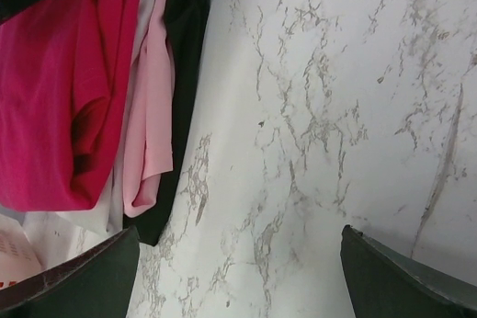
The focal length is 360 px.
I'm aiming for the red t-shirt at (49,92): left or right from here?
The red t-shirt at (49,92) is positioned to the gripper's left.
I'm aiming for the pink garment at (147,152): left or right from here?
The pink garment at (147,152) is positioned to the gripper's left.
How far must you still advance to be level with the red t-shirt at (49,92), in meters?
Depth-wise, along the approach, the red t-shirt at (49,92) lies in front of the fingers by 0.142 m.
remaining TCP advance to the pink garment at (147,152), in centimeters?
To be level with the pink garment at (147,152), the gripper must still advance 10.2 cm.
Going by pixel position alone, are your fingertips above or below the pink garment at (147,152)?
The fingertips appear below the pink garment at (147,152) in the image.
